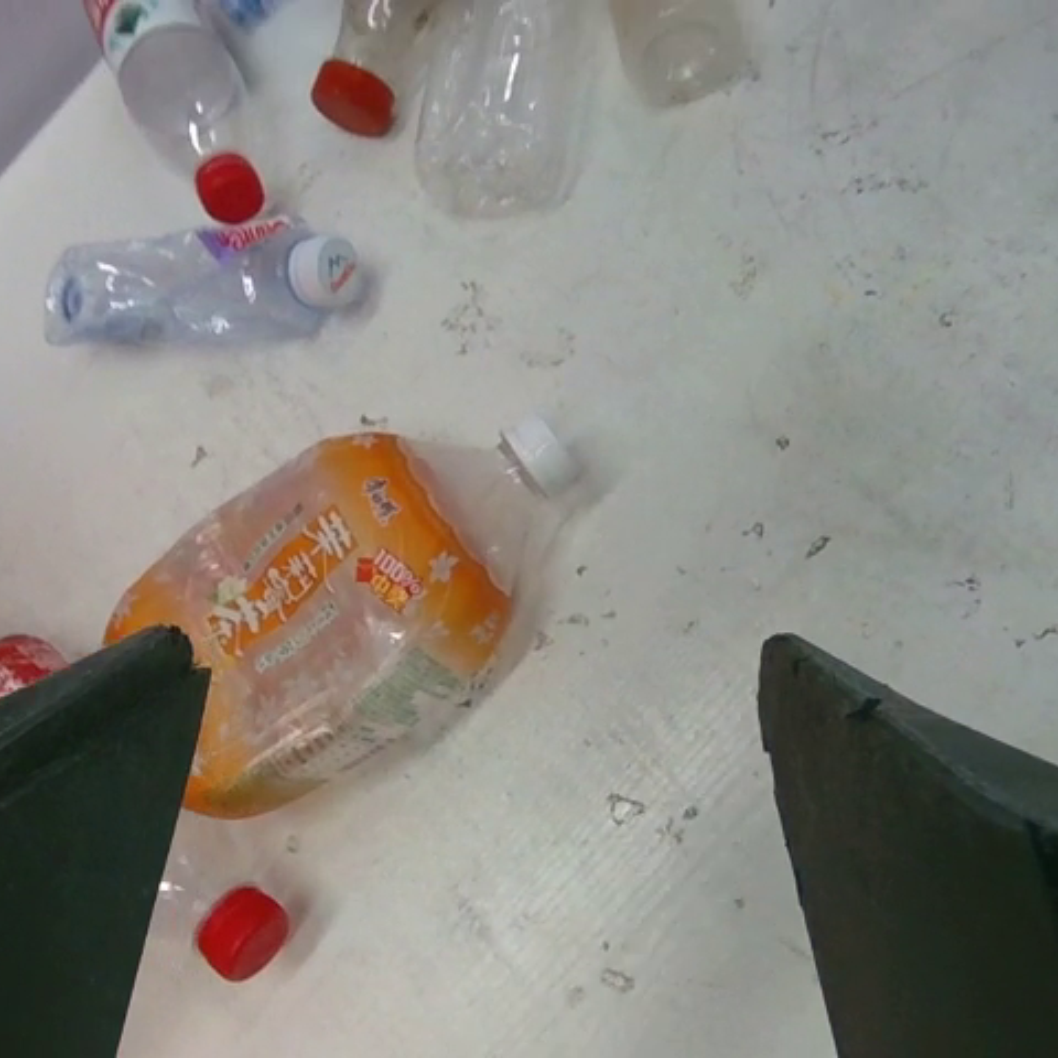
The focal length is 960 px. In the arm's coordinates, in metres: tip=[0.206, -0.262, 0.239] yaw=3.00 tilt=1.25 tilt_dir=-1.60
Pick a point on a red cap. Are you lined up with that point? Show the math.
Red cap: at (241, 935)
Spot straight below the gripper: (700, 787)
Gap right in the image ~ -0.165 m
Gap up in the image ~ -0.053 m
Image right, in the arm's axes = (cos(yaw), sin(yaw)) = (cos(3.00), sin(3.00)) = (-0.990, 0.141)
Image up, in the arm's axes = (-sin(yaw), cos(yaw)) = (-0.141, -0.990)
Move = gap right * image right + gap up * image up = -0.165 * (-0.990, 0.141) + (-0.053) * (-0.141, -0.990) = (0.171, 0.029) m
New position = tip + move = (0.206, -0.262) + (0.171, 0.029) = (0.377, -0.233) m
Length of the move = sqrt(0.171**2 + 0.029**2) = 0.173 m
Lined up (within 0.02 m)? 0.173 >= 0.02, so no
